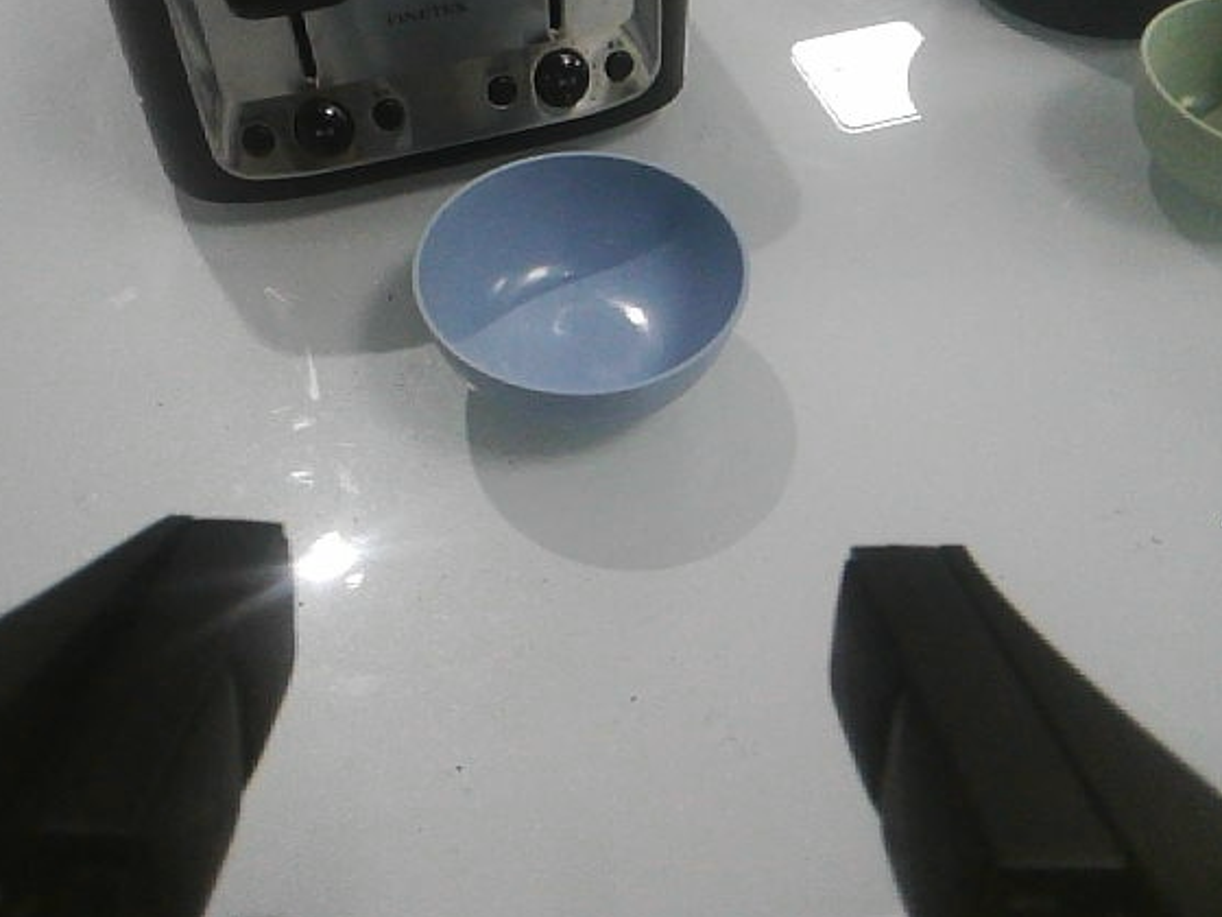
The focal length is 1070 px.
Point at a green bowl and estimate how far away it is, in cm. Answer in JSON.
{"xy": [1205, 90], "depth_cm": 56.7}
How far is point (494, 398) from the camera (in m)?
0.41
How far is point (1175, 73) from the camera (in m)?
0.56
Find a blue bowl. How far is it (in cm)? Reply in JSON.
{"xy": [581, 280], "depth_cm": 49.1}
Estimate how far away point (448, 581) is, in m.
0.40
